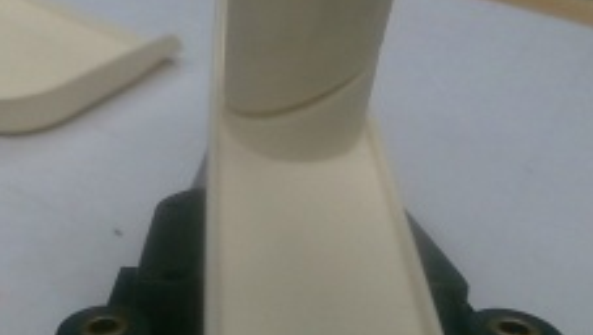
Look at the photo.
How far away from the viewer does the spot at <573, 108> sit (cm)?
27.5 cm.

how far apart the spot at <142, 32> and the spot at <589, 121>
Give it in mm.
218 mm.

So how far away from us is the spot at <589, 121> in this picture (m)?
0.267 m.

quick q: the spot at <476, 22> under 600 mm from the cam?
Yep.

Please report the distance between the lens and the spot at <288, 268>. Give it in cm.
8.2 cm.

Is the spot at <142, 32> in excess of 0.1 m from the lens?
Yep.

